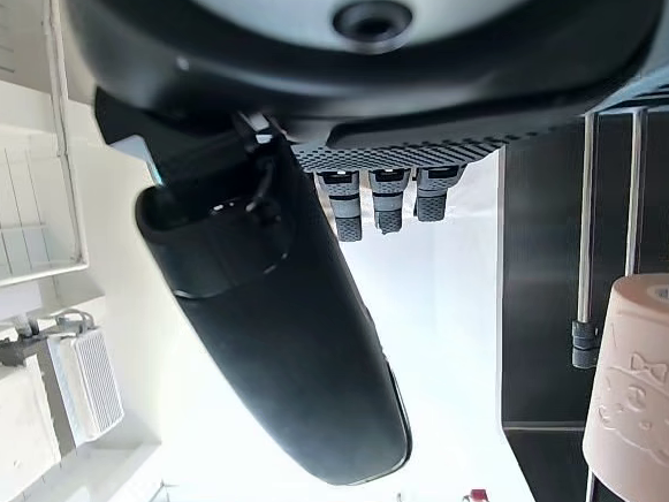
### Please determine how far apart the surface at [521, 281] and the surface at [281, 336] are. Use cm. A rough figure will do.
37 centimetres

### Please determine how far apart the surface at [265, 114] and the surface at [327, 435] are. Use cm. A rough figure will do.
7 centimetres

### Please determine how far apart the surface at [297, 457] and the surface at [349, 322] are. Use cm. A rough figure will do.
4 centimetres

